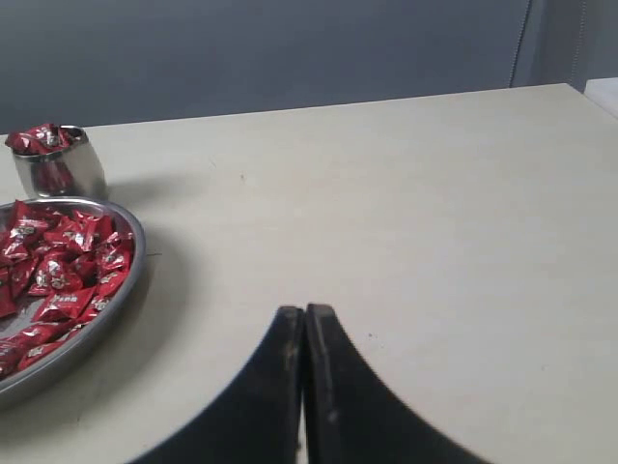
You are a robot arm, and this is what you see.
Input: How far does the camera sit from the spot at pixel (126, 63)? A rough figure will do. Tell me briefly.
Output: Maybe 86 centimeters.
Input: I'm trying to tell which is farther from the camera, the spot at pixel (380, 275) or the spot at pixel (265, 23). Answer in a sentence.
Output: That would be the spot at pixel (265, 23).
Input: Which one is farther, camera-wise: the spot at pixel (267, 406) or the spot at pixel (125, 425)? Answer in a sentence.
Output: The spot at pixel (125, 425) is farther.
Input: Between the spot at pixel (380, 275) and the spot at pixel (265, 23), how far is it? A rough figure will do. Answer in a sentence.
Output: They're about 62 centimeters apart.
Input: distance the spot at pixel (126, 63) and the spot at pixel (225, 124)
A rough figure will do. Answer in a sentence.
Output: That's roughly 34 centimeters.
Input: Camera distance of the spot at pixel (225, 124)? A rough figure will do. Tell me briefly.
Output: Looks like 65 centimeters.
Input: Straight-line distance, the spot at pixel (267, 406) to the spot at pixel (125, 425)? A rough figure will do. Answer in a sentence.
Output: It comes to 27 centimeters.
